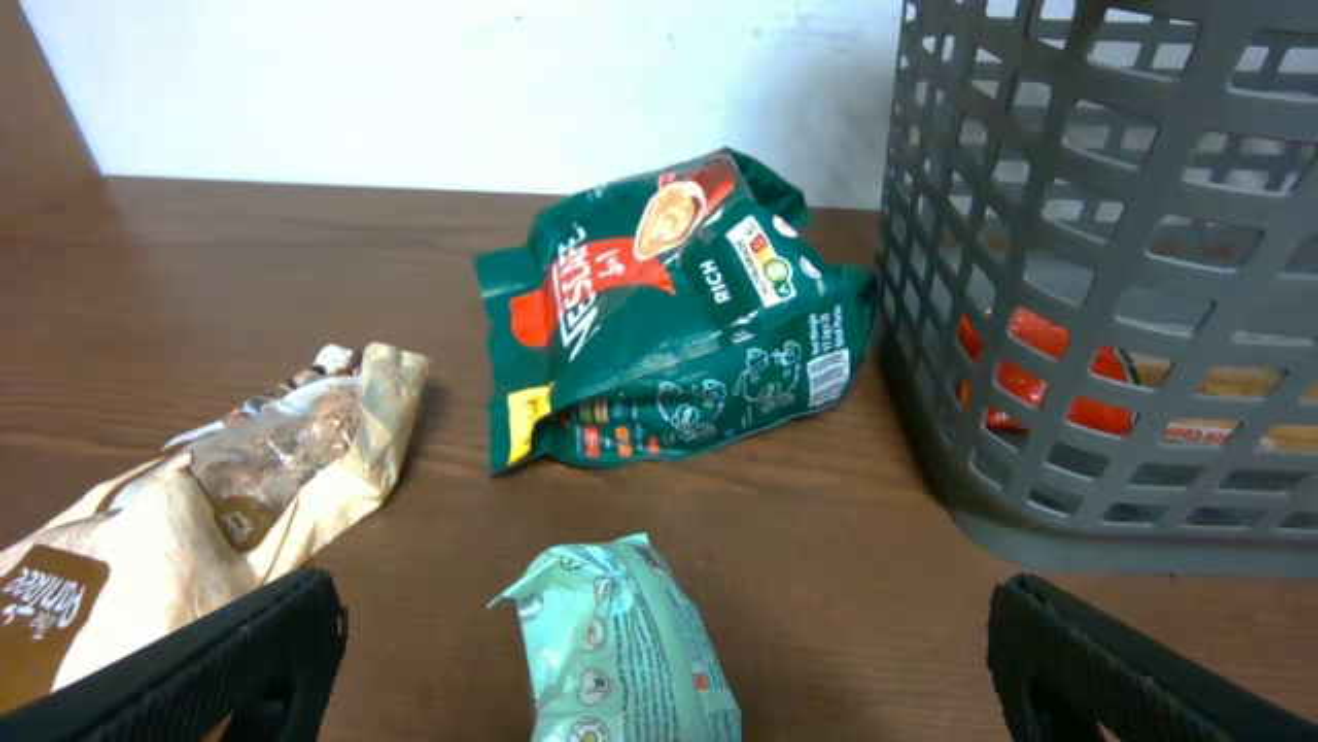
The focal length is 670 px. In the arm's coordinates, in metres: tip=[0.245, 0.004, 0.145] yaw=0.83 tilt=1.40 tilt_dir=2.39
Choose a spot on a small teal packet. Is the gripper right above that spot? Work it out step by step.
Small teal packet: at (629, 683)
Where the gripper would land: below the picture
Offset right in the picture ≈ -0.006 m
Offset up in the picture ≈ 0.051 m
Picture right, in the arm's axes = (cos(yaw), sin(yaw)) = (cos(0.83), sin(0.83)) = (0.675, 0.738)
Picture up, in the arm's axes = (-sin(yaw), cos(yaw)) = (-0.738, 0.675)
Move = offset right × picture right + offset up × picture up = -0.006 × (0.675, 0.738) + 0.051 × (-0.738, 0.675) = (-0.042, 0.030) m
New position = tip + move = (0.245, 0.004) + (-0.042, 0.030) = (0.203, 0.034) m
Length of the move = √((-0.042)² + 0.030²) = 0.052 m
Lined up (within 0.02 m)? 0.052 ≥ 0.02, so no
